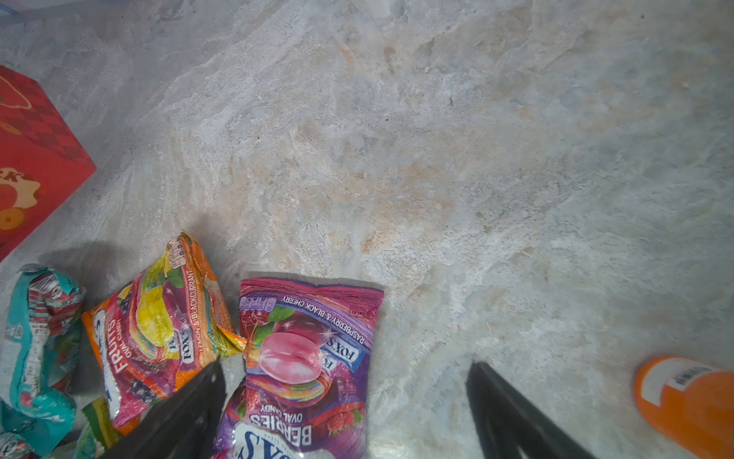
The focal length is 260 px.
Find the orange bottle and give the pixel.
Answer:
(690,400)

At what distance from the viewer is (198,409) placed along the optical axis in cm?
7.0

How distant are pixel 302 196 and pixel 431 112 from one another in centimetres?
14.5

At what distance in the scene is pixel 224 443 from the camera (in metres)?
0.080

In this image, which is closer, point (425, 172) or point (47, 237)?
point (425, 172)

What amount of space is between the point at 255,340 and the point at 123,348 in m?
0.120

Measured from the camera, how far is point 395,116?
0.250m

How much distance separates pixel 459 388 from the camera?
0.685ft

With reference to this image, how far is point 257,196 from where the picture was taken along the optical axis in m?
0.267

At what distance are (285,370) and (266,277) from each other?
0.084 meters

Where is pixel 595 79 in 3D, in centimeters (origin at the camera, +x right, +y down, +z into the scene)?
(21.1, -12.0, 21.9)

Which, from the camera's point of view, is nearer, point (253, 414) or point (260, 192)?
point (253, 414)

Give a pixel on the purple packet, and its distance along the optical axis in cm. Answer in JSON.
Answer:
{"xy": [310, 337], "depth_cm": 20.1}

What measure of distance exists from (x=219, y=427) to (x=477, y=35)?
32.7 centimetres

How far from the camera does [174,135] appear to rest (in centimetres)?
29.8

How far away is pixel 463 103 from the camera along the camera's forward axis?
9.38 inches

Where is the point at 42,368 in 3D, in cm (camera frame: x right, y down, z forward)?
(-27.0, 11.6, 22.7)

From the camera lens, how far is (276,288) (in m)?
0.232

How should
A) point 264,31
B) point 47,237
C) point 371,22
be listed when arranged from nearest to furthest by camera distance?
point 371,22 → point 264,31 → point 47,237
